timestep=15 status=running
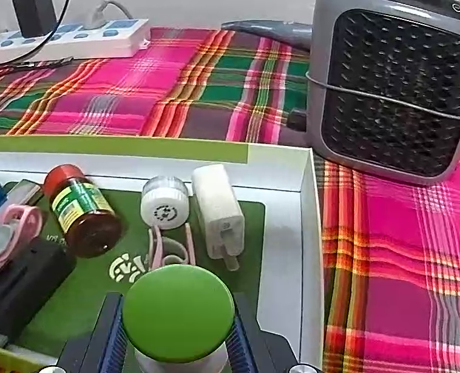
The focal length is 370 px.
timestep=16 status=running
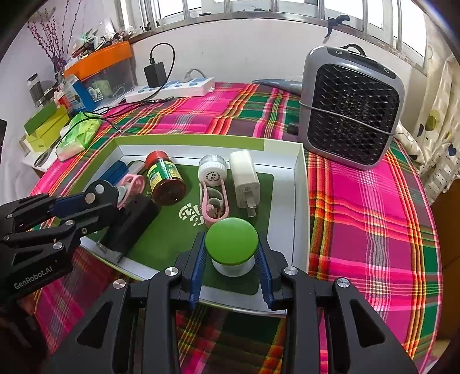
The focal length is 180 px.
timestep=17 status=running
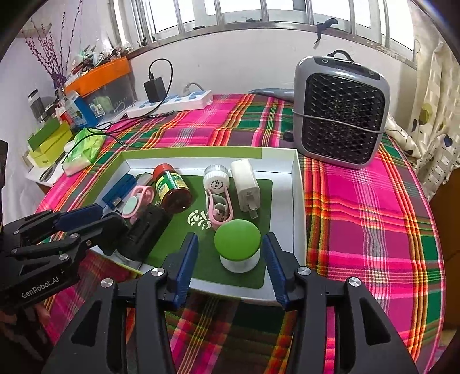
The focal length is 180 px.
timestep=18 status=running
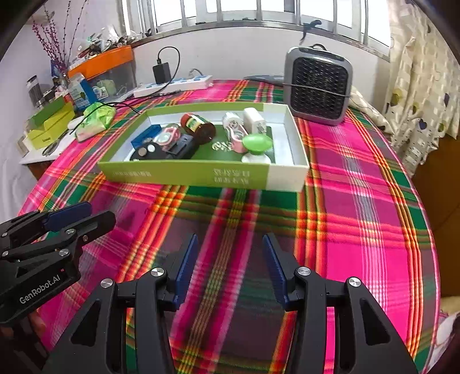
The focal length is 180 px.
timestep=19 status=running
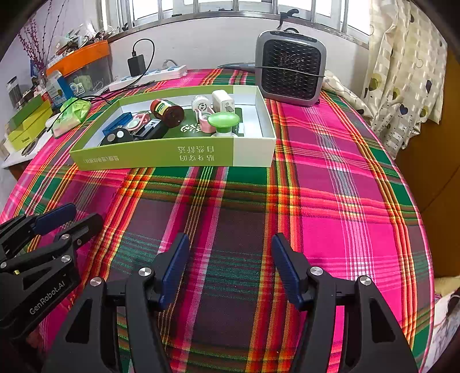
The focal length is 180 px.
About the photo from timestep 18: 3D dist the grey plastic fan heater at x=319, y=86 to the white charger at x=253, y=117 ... 13.3 cm
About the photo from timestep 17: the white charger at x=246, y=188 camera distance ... 14.7 cm
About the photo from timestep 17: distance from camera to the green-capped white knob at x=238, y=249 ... 11.6 cm
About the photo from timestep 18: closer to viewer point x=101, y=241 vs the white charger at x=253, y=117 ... Point x=101, y=241
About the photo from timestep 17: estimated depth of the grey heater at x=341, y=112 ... 14.6 cm
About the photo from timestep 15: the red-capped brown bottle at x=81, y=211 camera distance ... 18.0 cm
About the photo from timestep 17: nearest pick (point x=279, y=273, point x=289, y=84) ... Point x=279, y=273
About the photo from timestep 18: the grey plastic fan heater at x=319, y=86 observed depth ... 22.2 cm
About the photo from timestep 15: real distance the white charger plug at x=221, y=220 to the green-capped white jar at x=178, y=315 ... 7.9 cm
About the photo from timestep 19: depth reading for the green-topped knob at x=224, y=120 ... 16.7 cm
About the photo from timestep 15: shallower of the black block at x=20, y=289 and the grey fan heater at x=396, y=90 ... The black block
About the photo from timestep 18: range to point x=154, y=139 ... 23.6 cm
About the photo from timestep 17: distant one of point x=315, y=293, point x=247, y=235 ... Point x=247, y=235
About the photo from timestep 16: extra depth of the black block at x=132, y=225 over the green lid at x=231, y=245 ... 3.0 cm
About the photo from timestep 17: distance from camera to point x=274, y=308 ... 11.0 cm
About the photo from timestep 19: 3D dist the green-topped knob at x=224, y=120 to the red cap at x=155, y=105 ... 12.1 cm
